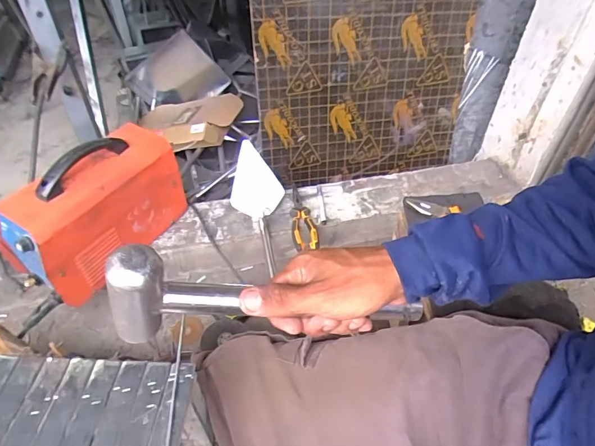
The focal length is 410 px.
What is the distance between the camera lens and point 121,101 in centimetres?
166.4

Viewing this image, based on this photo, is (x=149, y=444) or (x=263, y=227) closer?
(x=149, y=444)

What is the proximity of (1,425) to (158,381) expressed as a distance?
0.136 metres

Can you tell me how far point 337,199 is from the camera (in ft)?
3.347

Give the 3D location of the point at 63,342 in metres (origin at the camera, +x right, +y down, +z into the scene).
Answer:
(-0.482, 0.247, 0.846)

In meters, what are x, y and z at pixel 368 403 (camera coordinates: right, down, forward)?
(0.067, 0.171, 0.385)

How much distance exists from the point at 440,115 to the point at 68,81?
938mm

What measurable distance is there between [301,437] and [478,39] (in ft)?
3.488

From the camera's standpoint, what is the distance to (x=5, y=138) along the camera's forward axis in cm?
176.0

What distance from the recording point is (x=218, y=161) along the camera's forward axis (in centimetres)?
164.3

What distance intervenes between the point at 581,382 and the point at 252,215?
2.444ft

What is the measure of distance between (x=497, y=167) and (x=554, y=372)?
0.876 meters

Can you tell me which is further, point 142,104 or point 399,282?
point 142,104

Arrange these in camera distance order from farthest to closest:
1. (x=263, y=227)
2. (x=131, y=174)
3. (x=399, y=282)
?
(x=263, y=227), (x=131, y=174), (x=399, y=282)

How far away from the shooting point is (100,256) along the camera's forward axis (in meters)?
0.777

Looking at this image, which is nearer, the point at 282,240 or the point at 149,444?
the point at 149,444

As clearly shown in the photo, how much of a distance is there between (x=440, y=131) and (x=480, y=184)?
18.9 cm

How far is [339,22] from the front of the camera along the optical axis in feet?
3.056

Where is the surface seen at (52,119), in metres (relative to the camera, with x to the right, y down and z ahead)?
(-1.056, -0.445, 1.769)

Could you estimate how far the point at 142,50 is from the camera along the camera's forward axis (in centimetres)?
143.4

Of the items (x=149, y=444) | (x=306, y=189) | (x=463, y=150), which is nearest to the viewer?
(x=149, y=444)

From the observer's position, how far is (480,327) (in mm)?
399

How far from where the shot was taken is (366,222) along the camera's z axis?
990 millimetres
